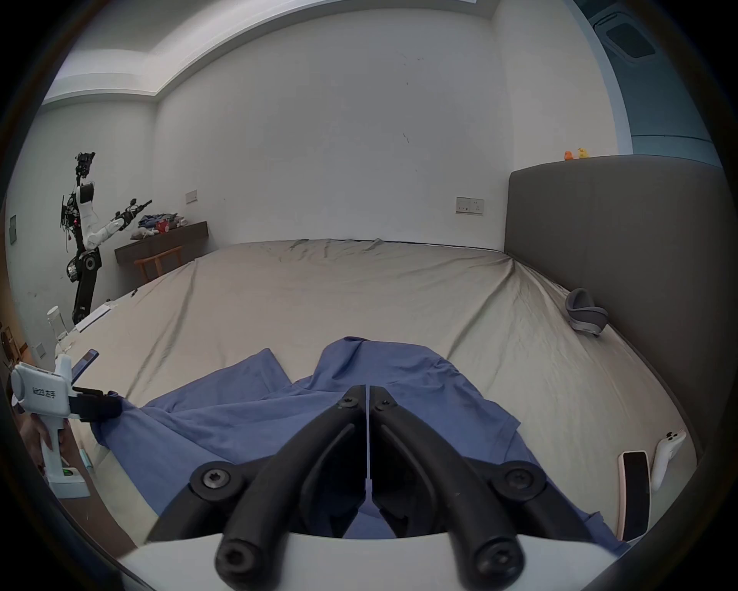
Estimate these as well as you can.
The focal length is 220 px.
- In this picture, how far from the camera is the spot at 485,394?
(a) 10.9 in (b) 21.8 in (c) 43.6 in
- a
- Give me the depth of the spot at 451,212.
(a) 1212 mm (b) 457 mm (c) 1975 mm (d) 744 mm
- a
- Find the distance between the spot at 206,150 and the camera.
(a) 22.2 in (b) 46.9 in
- b
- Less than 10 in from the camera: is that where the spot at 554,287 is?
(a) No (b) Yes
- a
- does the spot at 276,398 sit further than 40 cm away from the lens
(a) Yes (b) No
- b
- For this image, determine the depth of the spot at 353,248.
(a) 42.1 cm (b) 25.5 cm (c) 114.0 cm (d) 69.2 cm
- c
